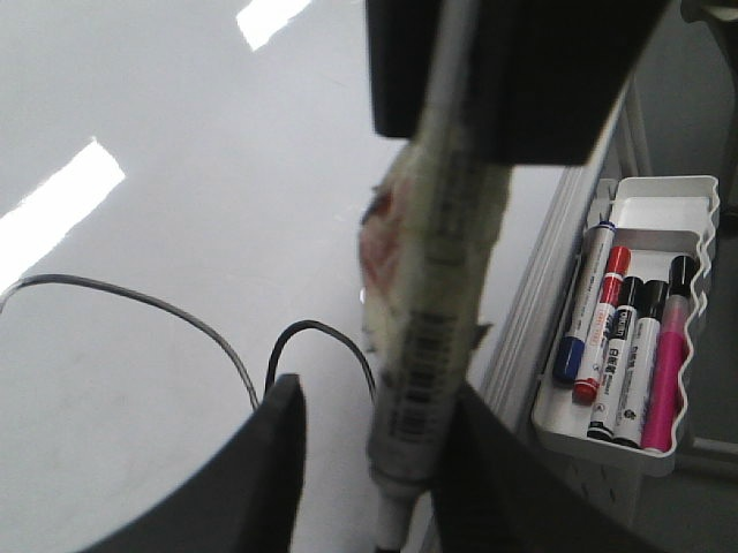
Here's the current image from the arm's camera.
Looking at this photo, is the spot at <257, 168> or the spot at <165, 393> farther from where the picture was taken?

The spot at <257, 168>, I'd say.

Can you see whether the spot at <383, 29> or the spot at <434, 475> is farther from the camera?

The spot at <434, 475> sits farther back.

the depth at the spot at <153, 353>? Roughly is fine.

The depth is 20 centimeters.

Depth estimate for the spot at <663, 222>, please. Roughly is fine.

The depth is 54 centimeters.

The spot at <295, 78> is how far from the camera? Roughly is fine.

It's 29 centimeters away.

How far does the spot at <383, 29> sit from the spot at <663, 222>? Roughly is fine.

It's about 54 centimeters.

